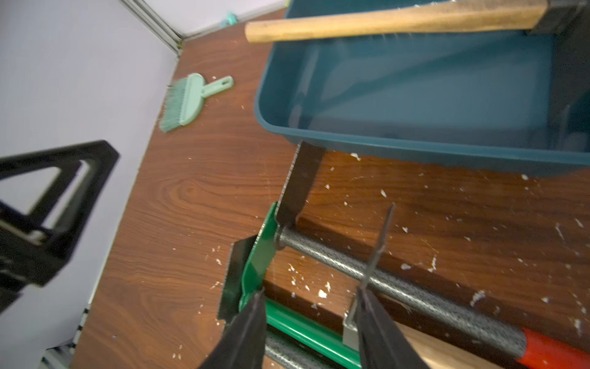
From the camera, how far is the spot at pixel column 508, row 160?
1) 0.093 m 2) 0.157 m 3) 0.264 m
2) 0.157 m
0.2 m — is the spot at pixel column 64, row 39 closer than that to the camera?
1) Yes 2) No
2) No
